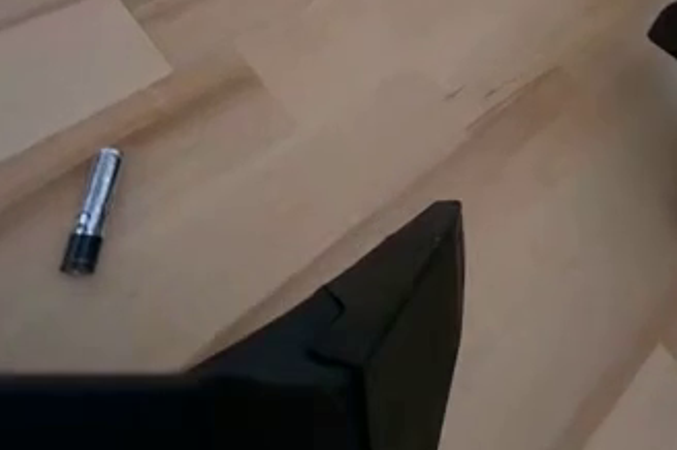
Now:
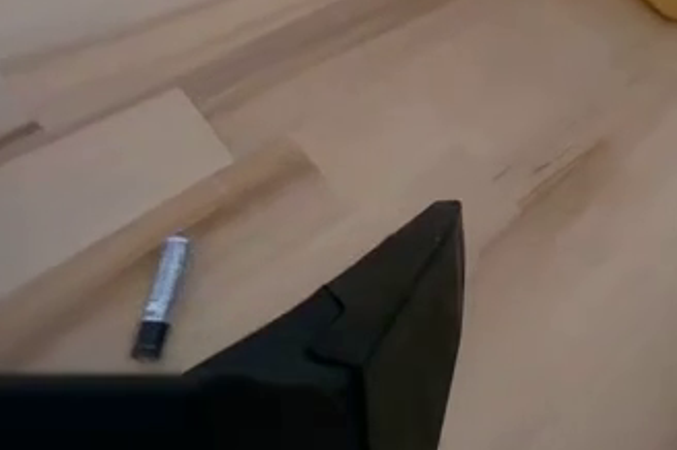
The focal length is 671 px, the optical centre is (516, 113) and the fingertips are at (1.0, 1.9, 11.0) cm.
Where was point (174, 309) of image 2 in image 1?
[107, 222]
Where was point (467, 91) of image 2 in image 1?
[421, 10]
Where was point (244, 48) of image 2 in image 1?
out of view
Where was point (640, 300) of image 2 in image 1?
[592, 225]
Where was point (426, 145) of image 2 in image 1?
[377, 64]
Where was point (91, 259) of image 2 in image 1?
[14, 169]
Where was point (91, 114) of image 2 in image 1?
[11, 16]
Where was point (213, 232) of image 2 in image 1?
[150, 143]
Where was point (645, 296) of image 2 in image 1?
[596, 221]
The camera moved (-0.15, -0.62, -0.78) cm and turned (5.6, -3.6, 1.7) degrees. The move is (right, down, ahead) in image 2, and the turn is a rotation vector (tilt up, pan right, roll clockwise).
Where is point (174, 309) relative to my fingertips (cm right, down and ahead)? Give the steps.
Same point in image 1: (107, 222)
Lens distortion: small, but the shift is too small to rely on once the turn is undone
Depth ≈ 24.6 cm
Right of the camera = (x - centre x) · depth / focal length = (174 - 516) · 24.6 / 671 = -12.5 cm
Down from the camera = (y - centre y) · depth / focal length = (309 - 113) · 24.6 / 671 = 7.2 cm
Offset = (right, down, depth) - fingertips = (-12.5, 7.2, 24.6) - (1.0, 1.9, 11.0) = (-13.5, 5.3, 13.6) cm
Between the fingers? no
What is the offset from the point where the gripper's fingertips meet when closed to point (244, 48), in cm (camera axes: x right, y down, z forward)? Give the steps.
Same point in image 1: out of view, so can't triangulate
Depth ≈ 30.3 cm
Right of the camera = (x - centre x) · depth / focal length = (244 - 516) · 30.3 / 671 = -12.3 cm
Down from the camera = (y - centre y) · depth / focal length = (48 - 113) · 30.3 / 671 = -2.9 cm
Offset = (right, down, depth) - fingertips = (-12.3, -2.9, 30.3) - (1.0, 1.9, 11.0) = (-13.3, -4.8, 19.3) cm
Between the fingers? no
